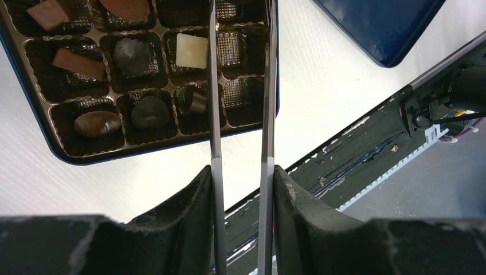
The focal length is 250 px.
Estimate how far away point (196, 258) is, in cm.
8.4
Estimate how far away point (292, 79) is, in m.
0.284
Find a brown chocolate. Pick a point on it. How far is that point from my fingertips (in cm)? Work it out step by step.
Where the fingertips would meet: pixel (243, 169), depth ≈ 14.9 cm
Brown chocolate: pixel (70, 61), depth ≈ 18.7 cm
Ahead = object depth - fingertip depth = 18.7 - 14.9 = 3.8 cm
Right of the fingertips ≈ -13.3 cm
Down from the fingertips ≈ -7.7 cm
Straight-line distance = √(ahead² + right² + down²) = √(3.8² + (-13.3)² + (-7.7)²) = 15.8 cm
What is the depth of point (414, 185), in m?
0.435
